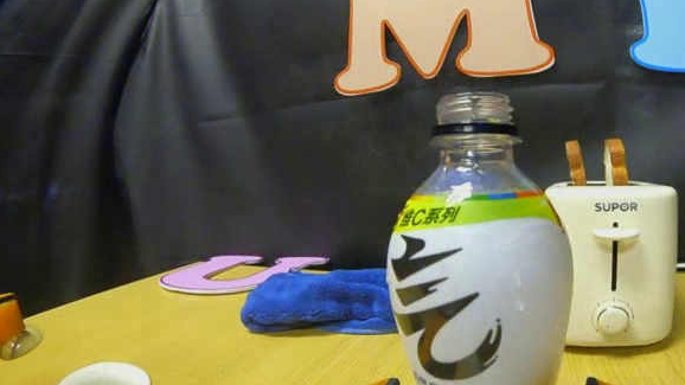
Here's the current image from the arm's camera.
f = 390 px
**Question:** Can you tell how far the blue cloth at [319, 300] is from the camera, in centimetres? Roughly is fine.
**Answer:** approximately 45 cm

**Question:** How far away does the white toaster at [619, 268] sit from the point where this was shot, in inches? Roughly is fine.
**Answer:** approximately 11 in

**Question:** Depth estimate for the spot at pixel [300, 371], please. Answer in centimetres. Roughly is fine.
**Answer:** approximately 33 cm

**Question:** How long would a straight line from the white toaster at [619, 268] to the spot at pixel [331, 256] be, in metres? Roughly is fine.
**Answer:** approximately 0.61 m

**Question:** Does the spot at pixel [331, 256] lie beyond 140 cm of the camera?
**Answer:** no

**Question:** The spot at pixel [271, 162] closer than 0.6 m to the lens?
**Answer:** no

